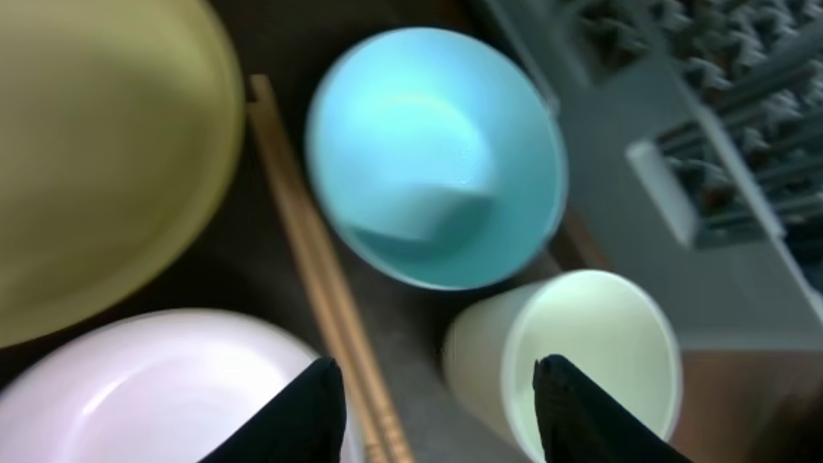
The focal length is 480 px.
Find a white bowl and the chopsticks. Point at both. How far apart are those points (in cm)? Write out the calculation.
White bowl: at (139, 402), depth ≈ 18.1 cm
Chopsticks: at (308, 227), depth ≈ 22.5 cm
Gap across the image ≈ 8.6 cm
Depth gap = 22.5 − 18.1 = 4.4 cm
Total distance = √(gap across the image² + depth gap²) = √(8.6² + 4.4²) = 9.7 cm
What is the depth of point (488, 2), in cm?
25.3
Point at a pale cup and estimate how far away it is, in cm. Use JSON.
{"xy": [592, 344], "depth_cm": 20.0}
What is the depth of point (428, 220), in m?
0.247
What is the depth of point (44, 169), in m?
0.190
